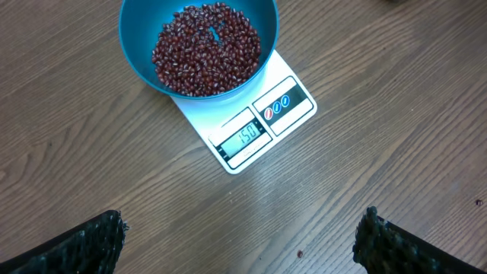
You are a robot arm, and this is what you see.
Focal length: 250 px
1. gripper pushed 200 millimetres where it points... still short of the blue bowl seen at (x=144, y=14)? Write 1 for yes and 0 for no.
1
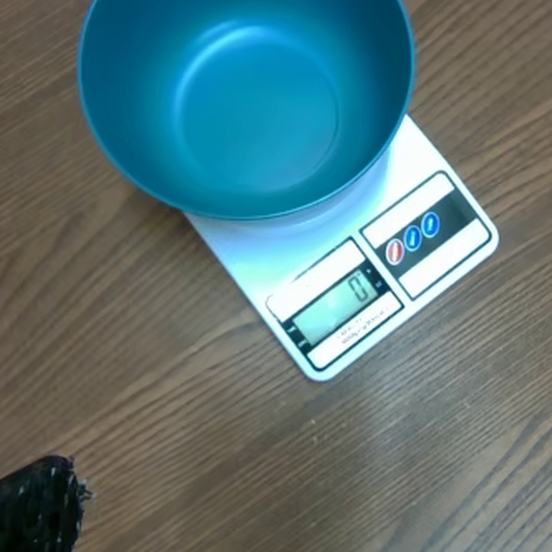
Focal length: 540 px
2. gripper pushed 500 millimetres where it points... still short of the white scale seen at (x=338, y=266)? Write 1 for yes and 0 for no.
0
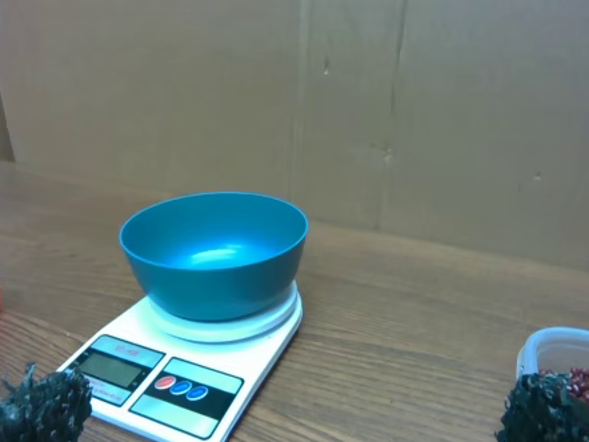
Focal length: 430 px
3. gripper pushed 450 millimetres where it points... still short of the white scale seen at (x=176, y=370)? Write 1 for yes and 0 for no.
0
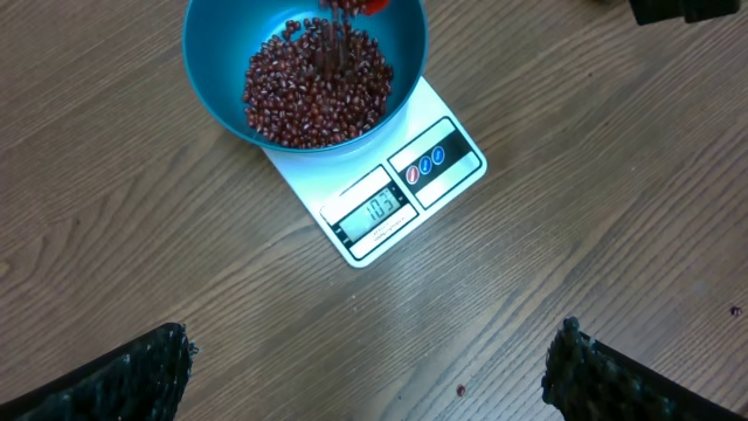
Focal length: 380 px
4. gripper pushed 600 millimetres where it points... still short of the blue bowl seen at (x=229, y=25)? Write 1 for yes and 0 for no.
0
